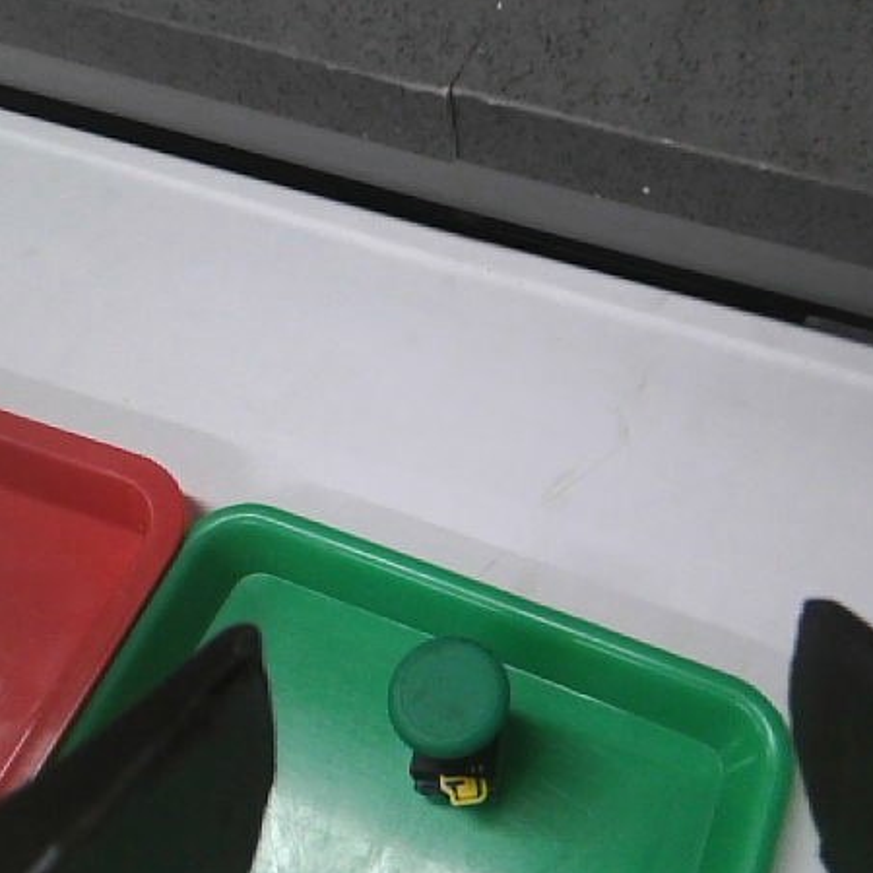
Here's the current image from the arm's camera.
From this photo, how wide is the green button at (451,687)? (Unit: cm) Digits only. 3.7
